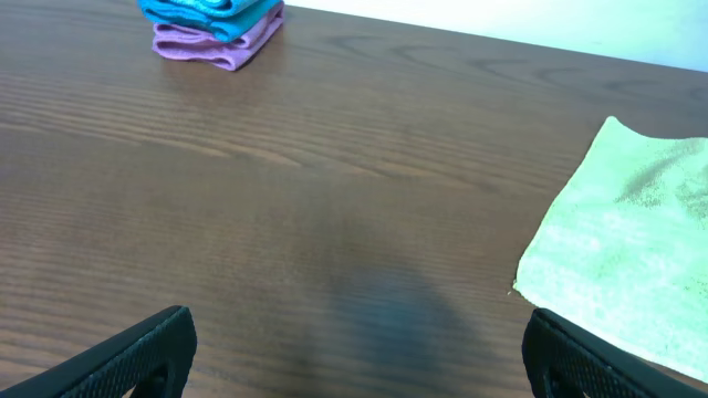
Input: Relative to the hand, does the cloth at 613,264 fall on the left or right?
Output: Right.
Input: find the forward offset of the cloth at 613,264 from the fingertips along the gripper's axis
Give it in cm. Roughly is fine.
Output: Around 17 cm.
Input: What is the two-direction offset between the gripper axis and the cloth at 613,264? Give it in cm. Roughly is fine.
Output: 21 cm to the right; 10 cm down.
